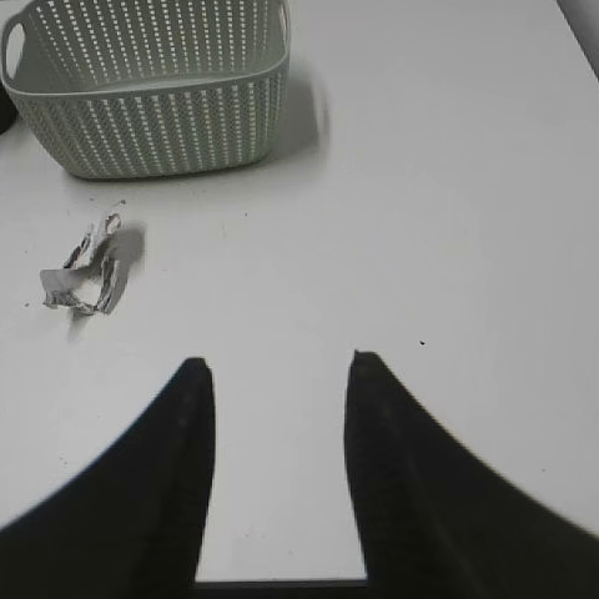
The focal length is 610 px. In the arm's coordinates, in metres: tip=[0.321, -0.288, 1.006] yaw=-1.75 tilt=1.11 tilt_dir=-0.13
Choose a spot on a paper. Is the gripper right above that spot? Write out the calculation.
Paper: at (87, 275)
Where the gripper would land: below the image
Offset right in the image: about -0.148 m
Offset up in the image: about 0.209 m
Image right, in the arm's axes = (cos(yaw), sin(yaw)) = (cos(-1.75), sin(-1.75)) = (-0.178, -0.984)
Image up, in the arm's axes = (-sin(yaw), cos(yaw)) = (0.984, -0.178)
Move = offset right * image right + offset up * image up = -0.148 * (-0.178, -0.984) + 0.209 * (0.984, -0.178) = (0.232, 0.108) m
Goal = tip + move = (0.321, -0.288) + (0.232, 0.108) = (0.553, -0.180) m
Distance to move = sqrt(0.232^2 + 0.108^2) = 0.256 m
Lined up (within 0.02 m)? 0.256 >= 0.02, so no
